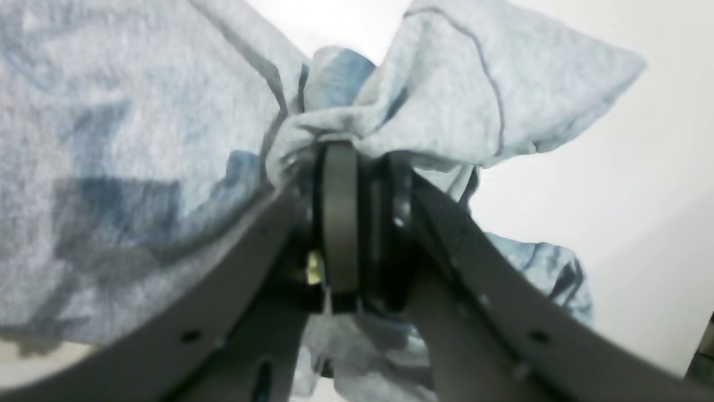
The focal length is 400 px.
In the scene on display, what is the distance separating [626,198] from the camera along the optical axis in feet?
1.061

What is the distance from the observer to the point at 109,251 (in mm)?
191

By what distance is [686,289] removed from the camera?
14.75 inches

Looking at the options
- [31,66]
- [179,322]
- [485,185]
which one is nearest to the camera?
[179,322]

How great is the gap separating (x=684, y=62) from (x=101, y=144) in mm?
419

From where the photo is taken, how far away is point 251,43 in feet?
0.648

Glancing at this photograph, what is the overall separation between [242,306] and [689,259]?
0.460 m

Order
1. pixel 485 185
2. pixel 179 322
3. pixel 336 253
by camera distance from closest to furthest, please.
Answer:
pixel 179 322, pixel 336 253, pixel 485 185

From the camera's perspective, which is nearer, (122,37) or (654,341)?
(122,37)

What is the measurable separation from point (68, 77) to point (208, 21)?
0.207 ft

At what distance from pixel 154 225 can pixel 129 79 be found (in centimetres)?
6.6

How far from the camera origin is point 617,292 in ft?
1.122

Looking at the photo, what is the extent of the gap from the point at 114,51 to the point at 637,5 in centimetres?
34.4

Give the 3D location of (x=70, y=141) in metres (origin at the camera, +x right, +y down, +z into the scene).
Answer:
(-0.120, -0.025, 0.178)

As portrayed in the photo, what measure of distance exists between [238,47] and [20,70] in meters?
0.087

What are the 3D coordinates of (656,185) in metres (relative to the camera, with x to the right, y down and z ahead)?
(0.263, -0.013, 0.332)

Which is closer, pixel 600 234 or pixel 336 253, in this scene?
pixel 336 253

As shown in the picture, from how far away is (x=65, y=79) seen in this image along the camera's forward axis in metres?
0.178

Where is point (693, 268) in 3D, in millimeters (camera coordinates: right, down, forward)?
(334, 67, 372)

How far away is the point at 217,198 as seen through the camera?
201mm

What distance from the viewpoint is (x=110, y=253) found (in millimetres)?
191

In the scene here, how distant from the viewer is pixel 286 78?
0.663 ft

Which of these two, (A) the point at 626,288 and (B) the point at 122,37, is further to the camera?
(A) the point at 626,288
